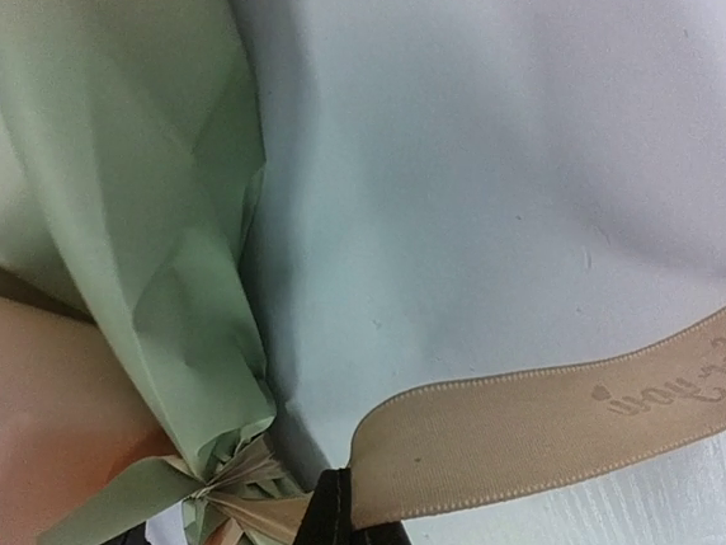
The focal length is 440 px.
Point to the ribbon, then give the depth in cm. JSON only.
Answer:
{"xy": [561, 431], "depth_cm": 9.5}

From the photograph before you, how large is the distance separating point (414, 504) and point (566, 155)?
88mm

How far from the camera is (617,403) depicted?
0.094 meters

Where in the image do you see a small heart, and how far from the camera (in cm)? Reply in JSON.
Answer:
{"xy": [603, 396], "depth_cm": 9.7}

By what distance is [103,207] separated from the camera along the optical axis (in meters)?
0.093

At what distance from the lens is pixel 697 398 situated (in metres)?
0.082

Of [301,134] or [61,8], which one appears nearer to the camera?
[61,8]

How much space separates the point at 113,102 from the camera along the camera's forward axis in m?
0.090

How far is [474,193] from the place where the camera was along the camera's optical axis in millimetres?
119

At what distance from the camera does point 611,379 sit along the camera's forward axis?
0.320 feet

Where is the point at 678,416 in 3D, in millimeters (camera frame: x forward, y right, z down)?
(85, 78, 35)

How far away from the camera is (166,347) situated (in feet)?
0.384

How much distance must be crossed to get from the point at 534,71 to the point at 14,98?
125 mm

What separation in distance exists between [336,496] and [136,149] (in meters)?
0.094

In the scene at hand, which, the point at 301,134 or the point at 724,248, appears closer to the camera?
the point at 724,248

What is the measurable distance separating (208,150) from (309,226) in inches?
2.09

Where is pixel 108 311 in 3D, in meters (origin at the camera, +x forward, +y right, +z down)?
(0.102, -0.067, 0.011)

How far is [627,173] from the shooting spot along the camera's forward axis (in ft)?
0.296

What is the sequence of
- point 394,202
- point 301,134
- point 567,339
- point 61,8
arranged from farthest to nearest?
1. point 301,134
2. point 394,202
3. point 567,339
4. point 61,8
